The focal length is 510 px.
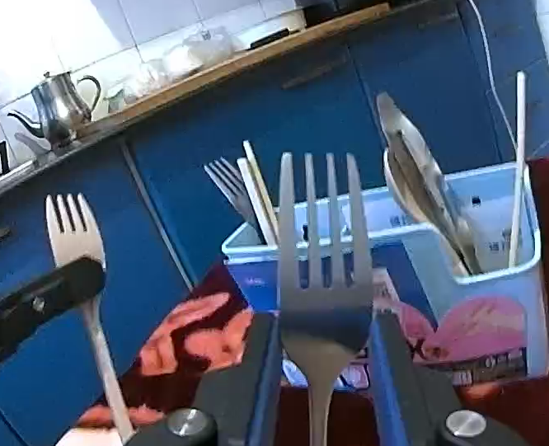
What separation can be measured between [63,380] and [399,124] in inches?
25.79

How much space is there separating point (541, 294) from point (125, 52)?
117.9 cm

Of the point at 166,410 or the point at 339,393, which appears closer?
the point at 339,393

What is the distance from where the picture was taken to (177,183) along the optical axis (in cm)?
78.1

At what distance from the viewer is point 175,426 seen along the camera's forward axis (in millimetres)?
80

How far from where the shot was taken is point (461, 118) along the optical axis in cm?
111.2

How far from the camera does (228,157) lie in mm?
821

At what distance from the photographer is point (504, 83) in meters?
1.198

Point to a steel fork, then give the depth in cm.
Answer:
(325, 322), 12.8 cm

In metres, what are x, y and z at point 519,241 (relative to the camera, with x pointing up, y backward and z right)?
(-0.012, -0.287, 0.151)

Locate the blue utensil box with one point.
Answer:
[495,305]

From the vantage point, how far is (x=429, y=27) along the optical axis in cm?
103.0

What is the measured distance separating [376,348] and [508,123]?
1.289 metres

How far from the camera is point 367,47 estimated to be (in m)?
0.945

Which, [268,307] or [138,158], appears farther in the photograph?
[138,158]

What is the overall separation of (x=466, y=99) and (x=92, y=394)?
1.011m

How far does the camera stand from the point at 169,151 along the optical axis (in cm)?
76.6

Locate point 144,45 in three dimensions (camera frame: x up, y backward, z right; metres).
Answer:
(0.450, -1.216, -0.341)

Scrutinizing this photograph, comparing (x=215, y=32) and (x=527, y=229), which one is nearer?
(x=527, y=229)
